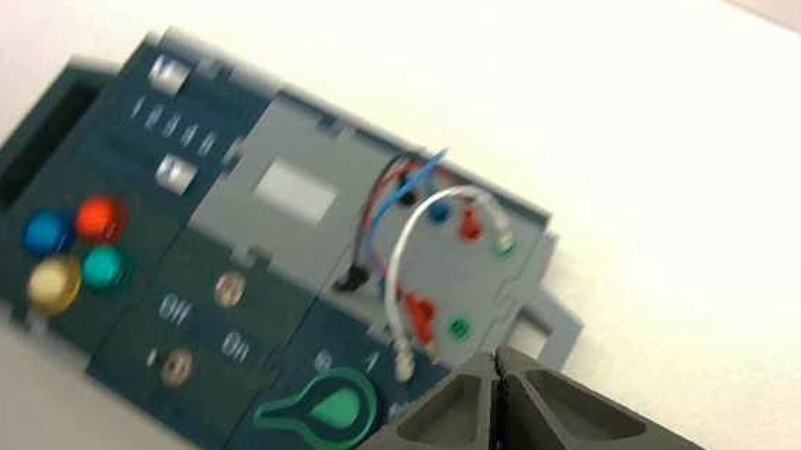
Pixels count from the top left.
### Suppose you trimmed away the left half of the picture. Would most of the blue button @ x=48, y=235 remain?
no

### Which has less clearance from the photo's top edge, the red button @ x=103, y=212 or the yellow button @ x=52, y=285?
the red button

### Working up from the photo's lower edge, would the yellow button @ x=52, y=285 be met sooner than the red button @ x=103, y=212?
yes

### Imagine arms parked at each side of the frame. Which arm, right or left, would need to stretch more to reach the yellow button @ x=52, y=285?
right

